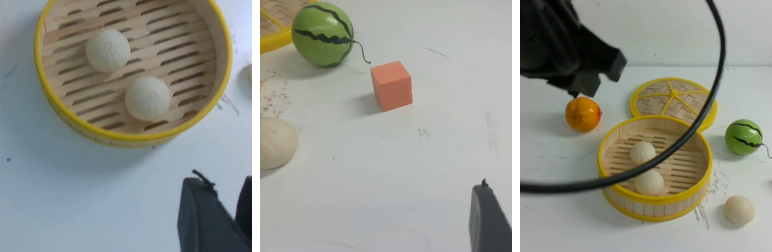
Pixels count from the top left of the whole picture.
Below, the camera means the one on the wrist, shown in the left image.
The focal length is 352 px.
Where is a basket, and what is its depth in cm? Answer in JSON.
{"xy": [223, 45], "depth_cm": 40.3}
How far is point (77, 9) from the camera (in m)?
0.445
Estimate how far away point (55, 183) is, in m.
0.427
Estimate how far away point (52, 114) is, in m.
0.446
